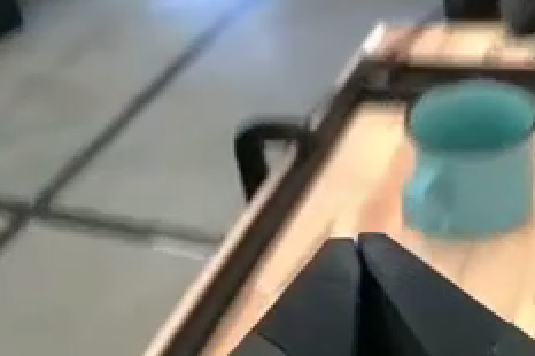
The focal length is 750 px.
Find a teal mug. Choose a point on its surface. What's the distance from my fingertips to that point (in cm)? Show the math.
Where the fingertips would meet: pixel (352, 268), depth ≈ 11.0 cm
Teal mug: pixel (471, 155), depth ≈ 58.3 cm
Forward = object depth - fingertip depth = 58.3 - 11.0 = 47.3 cm
Right of the fingertips ≈ 13.8 cm
Down from the fingertips ≈ -0.6 cm
Distance = sqrt(forward^2 + right^2 + down^2) = sqrt(47.3^2 + 13.8^2 + (-0.6)^2) = 49.3 cm
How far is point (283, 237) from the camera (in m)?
0.688
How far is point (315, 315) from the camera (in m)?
0.078
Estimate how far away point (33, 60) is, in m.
3.297
